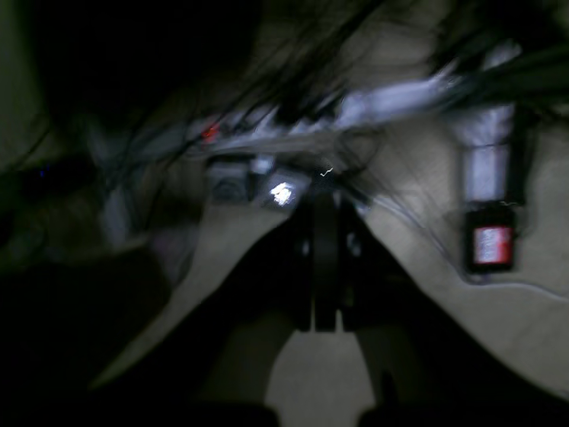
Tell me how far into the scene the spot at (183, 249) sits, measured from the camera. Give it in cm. Roughly 78.4 cm
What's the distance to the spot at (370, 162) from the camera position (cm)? Roughly 62.9 cm
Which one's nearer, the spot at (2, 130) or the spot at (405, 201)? The spot at (405, 201)
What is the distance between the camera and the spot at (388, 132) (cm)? Roughly 60.2 cm
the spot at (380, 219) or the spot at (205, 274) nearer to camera The spot at (380, 219)
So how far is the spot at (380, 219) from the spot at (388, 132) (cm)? Roughly 17.7 cm
